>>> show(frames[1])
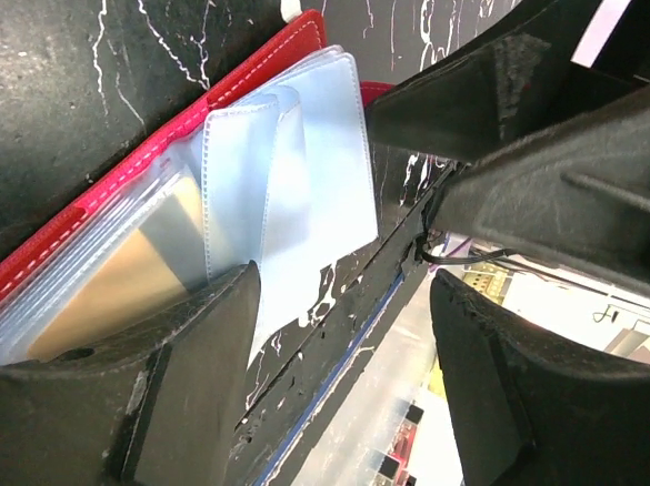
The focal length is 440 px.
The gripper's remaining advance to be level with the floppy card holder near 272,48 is 4.8 cm.
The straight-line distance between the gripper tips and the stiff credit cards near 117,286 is 7.1 cm.
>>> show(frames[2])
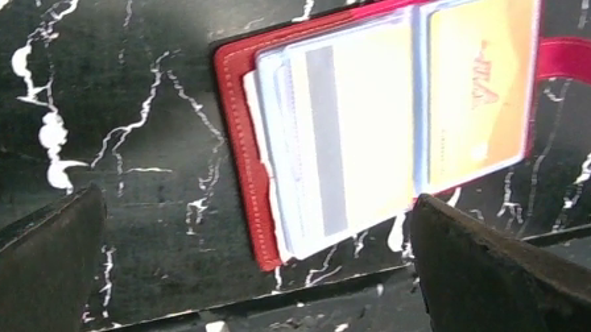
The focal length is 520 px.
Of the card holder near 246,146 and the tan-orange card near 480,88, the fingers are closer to the card holder.
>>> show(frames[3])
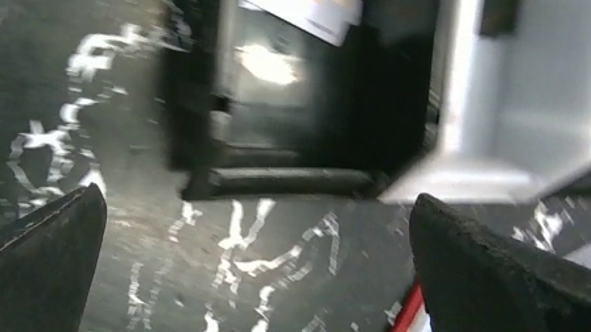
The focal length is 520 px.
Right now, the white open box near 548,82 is 26.5 cm from the gripper tips.
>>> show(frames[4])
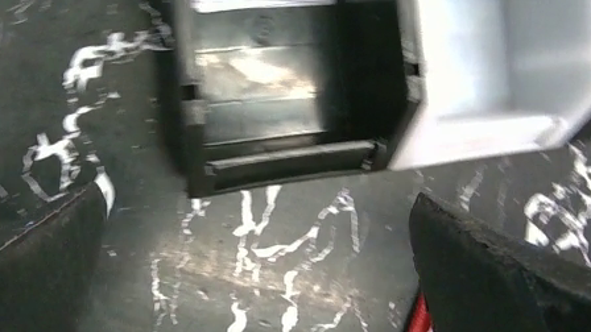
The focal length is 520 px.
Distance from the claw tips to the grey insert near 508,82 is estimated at 27.4 cm.
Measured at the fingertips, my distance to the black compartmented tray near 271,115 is 17.2 cm.
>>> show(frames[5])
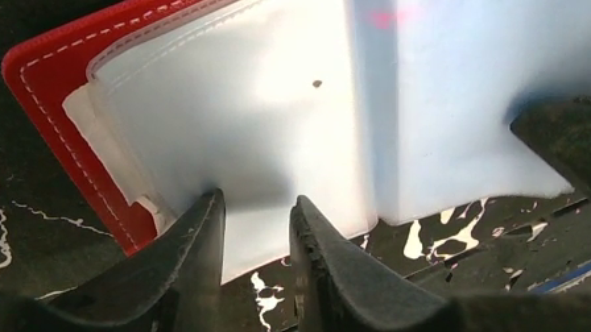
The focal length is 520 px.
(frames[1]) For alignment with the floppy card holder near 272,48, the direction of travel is left.
